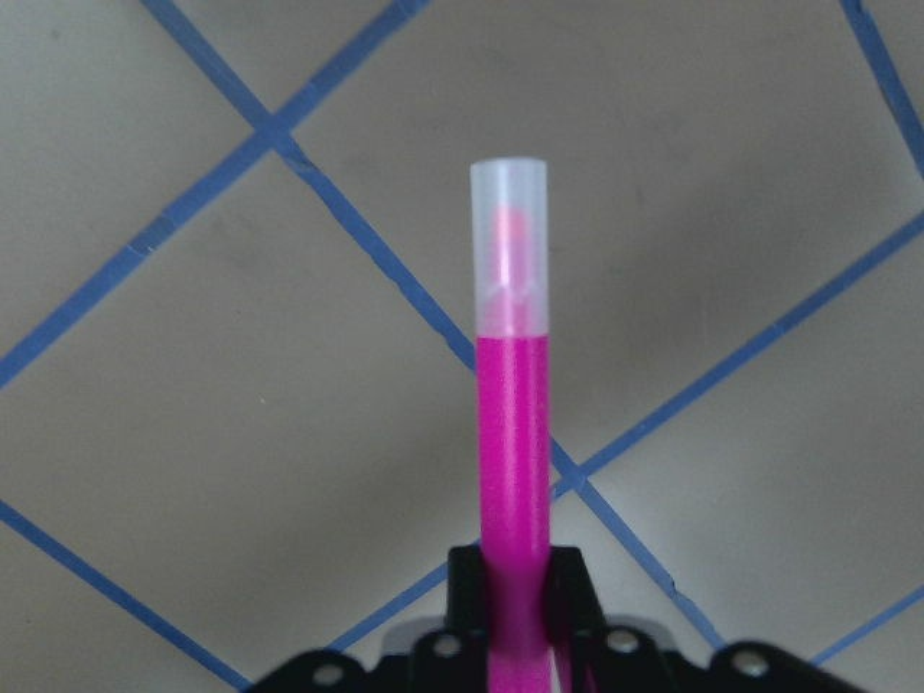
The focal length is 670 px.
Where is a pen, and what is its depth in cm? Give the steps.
Pixel: (508, 186)
Edges: (477, 427), (547, 425)
Size in the image = sqrt((547 - 477)^2 + (427 - 425)^2) = 70 px
Actual size: about 1.5 cm
Distance from the camera = focal length * actual size / size in the image = 670 * 1.5 / 70 = 14.4 cm
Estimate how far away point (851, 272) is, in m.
0.35
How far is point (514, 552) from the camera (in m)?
0.14
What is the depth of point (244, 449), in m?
0.35
